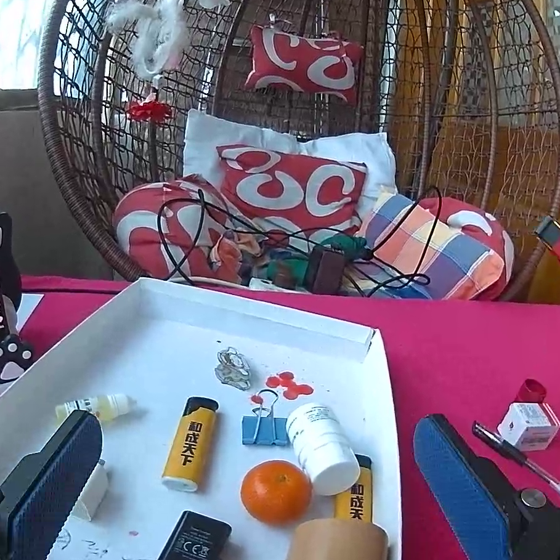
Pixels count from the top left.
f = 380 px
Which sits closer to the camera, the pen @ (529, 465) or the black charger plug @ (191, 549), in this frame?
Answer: That would be the black charger plug.
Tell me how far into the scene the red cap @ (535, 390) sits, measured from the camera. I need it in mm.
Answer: Somewhere near 294 millimetres.
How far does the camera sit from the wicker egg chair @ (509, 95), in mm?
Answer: The depth is 635 millimetres.
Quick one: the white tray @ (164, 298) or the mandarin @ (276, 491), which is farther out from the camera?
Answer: The white tray, by depth.
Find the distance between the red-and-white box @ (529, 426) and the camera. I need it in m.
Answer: The camera is 0.253 metres from the red-and-white box @ (529, 426).
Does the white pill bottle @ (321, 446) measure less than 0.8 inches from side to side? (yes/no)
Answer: No.
